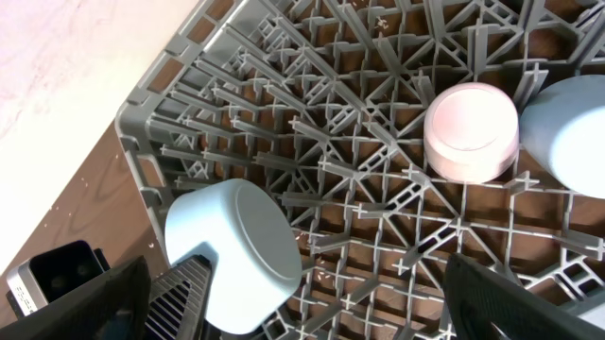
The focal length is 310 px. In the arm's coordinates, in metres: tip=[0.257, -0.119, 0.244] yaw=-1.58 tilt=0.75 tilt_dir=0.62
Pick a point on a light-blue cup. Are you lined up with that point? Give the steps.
Light-blue cup: pixel (561, 123)
Spot straight below the gripper: (418, 237)
Error right in the picture ≈ 0.101 m
Error up in the picture ≈ 0.077 m
Picture right, in the arm's axes = (cos(yaw), sin(yaw)) = (cos(-1.58), sin(-1.58)) = (-0.009, -1.000)
Picture up, in the arm's axes = (-sin(yaw), cos(yaw)) = (1.000, -0.009)
Move = error right × picture right + error up × picture up = 0.101 × (-0.009, -1.000) + 0.077 × (1.000, -0.009) = (0.076, -0.102) m
Target = tip + move = (0.257, -0.119) + (0.076, -0.102) = (0.333, -0.221) m
Distance to move = √(0.076² + (-0.102)²) = 0.127 m
Lined up (within 0.02 m)? 0.127 ≥ 0.02, so no
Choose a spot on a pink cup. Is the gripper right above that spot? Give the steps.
Pink cup: pixel (471, 121)
Spot straight below the gripper: (418, 237)
Error right in the picture ≈ 0.052 m
Error up in the picture ≈ 0.083 m
Picture right, in the arm's axes = (cos(yaw), sin(yaw)) = (cos(-1.58), sin(-1.58)) = (-0.009, -1.000)
Picture up, in the arm's axes = (-sin(yaw), cos(yaw)) = (1.000, -0.009)
Move = error right × picture right + error up × picture up = 0.052 × (-0.009, -1.000) + 0.083 × (1.000, -0.009) = (0.083, -0.053) m
Target = tip + move = (0.257, -0.119) + (0.083, -0.053) = (0.340, -0.172) m
Distance to move = √(0.083² + (-0.053)²) = 0.098 m
Lined up (within 0.02 m)? 0.098 ≥ 0.02, so no
